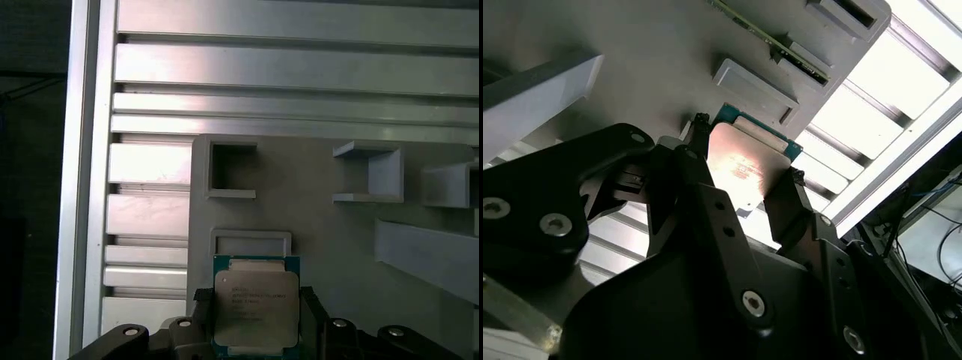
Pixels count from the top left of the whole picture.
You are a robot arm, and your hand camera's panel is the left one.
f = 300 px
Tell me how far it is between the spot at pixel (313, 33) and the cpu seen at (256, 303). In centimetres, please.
20.5 centimetres.

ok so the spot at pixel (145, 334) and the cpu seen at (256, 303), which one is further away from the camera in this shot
The cpu seen at (256, 303).

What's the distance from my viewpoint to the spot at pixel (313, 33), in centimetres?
23.5 centimetres.

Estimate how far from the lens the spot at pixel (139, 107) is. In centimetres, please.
23.4 centimetres.

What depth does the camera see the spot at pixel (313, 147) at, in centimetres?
22.6 centimetres.

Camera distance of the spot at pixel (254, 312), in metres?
0.148 metres.

